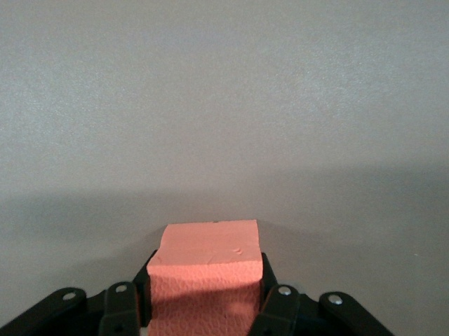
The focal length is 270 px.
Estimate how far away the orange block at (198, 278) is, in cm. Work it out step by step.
Actual span: about 5.2 cm
Endpoints: (150, 278), (261, 278)
Apparent span = 261 - 150 = 111 px
Distance from the camera = focal length * actual span / apparent span = 270 * 5.2 / 111 = 12.6 cm
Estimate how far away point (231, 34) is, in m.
0.171
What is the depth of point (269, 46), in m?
0.172
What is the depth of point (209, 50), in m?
0.172
